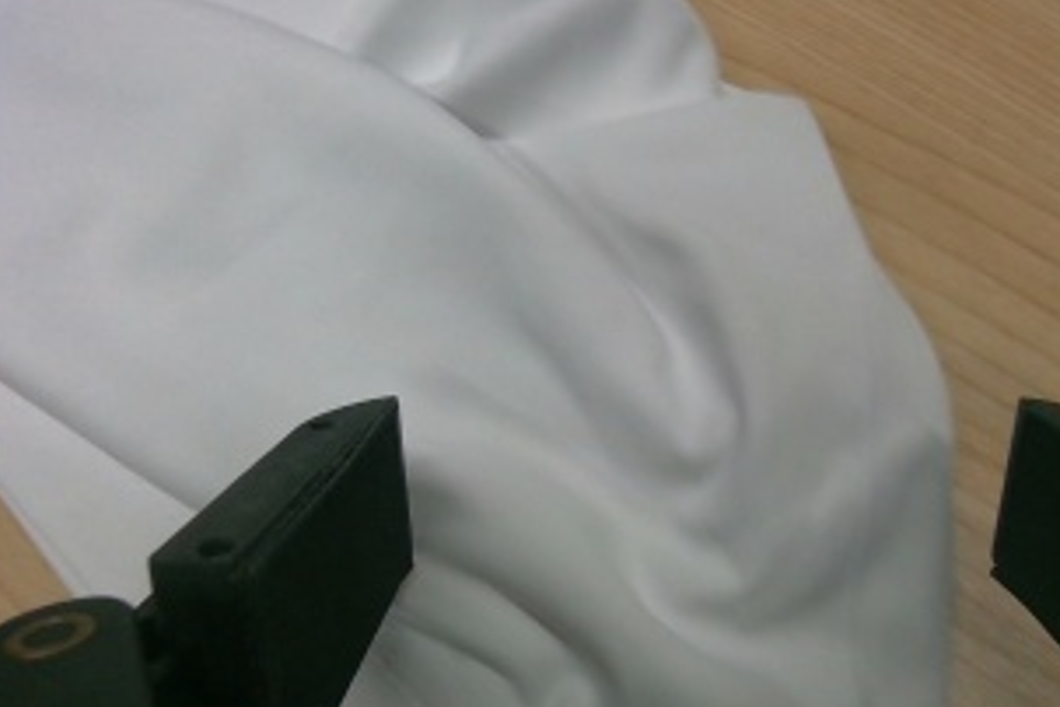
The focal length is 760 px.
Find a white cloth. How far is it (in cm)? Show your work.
Location: (474, 320)
Edges: (15, 388), (942, 388)
Size in pixels = 942 − 15 = 927 px
Actual size ≈ 14.3 cm
Depth = focal length × actual size / size in pixels = 760 × 14.3 / 927 = 11.7 cm
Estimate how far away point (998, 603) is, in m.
0.115
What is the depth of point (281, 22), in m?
0.132
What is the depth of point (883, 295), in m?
0.128
